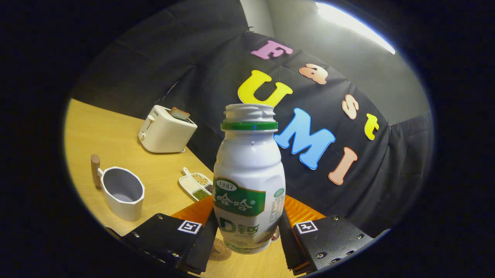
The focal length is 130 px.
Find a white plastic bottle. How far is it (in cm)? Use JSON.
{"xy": [249, 170], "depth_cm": 7.4}
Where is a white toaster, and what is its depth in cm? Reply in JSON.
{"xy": [166, 131], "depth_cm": 40.5}
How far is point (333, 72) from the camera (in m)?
0.763
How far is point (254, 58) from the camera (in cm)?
83.5
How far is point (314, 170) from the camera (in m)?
0.712
